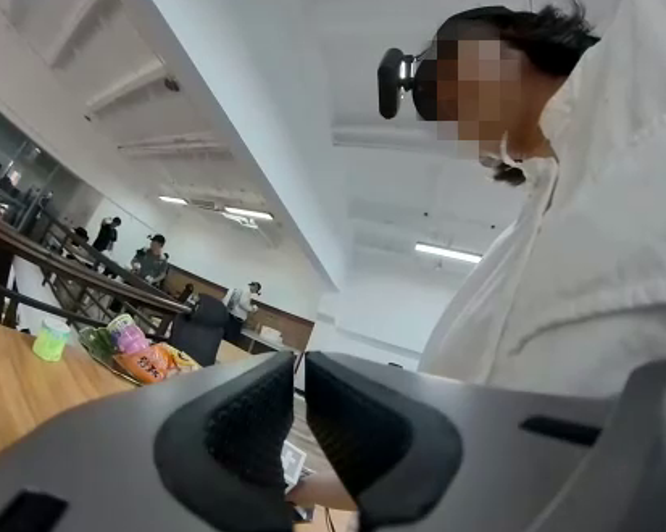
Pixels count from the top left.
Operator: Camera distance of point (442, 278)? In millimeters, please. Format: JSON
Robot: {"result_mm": 4726}
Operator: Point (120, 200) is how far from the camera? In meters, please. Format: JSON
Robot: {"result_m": 4.867}
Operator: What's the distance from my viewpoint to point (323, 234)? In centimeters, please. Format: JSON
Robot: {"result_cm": 333.6}
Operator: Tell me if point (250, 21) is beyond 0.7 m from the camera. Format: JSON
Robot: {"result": true}
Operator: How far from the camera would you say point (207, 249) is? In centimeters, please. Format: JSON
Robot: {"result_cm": 586.9}
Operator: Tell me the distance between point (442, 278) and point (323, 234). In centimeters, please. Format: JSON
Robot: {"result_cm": 276.7}
